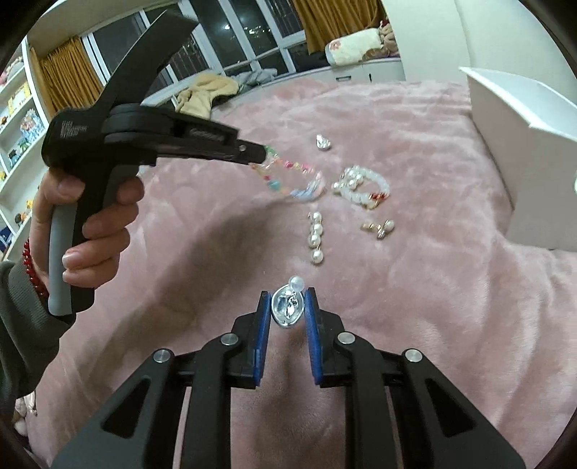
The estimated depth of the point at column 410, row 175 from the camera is 218 mm.
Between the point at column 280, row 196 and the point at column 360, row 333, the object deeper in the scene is the point at column 280, row 196.
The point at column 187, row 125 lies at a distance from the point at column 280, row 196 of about 185 mm.
